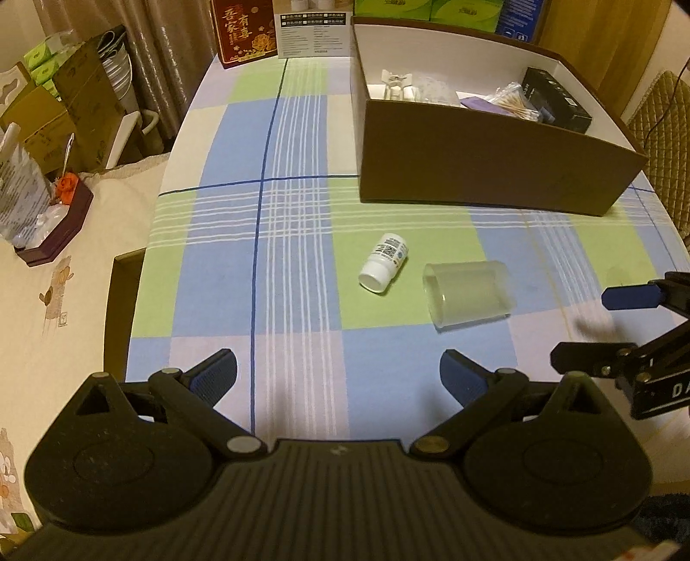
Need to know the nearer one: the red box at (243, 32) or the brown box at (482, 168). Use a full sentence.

Between the red box at (243, 32) and the brown box at (482, 168), the one more in the foreground is the brown box.

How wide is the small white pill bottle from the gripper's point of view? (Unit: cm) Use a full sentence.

The width of the small white pill bottle is 2.7 cm.

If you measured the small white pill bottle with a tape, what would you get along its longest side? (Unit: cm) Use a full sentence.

Measured end to end, the small white pill bottle is approximately 5.2 cm.

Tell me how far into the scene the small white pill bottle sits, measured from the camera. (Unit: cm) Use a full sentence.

The small white pill bottle lies at roughly 25.7 cm from the camera.

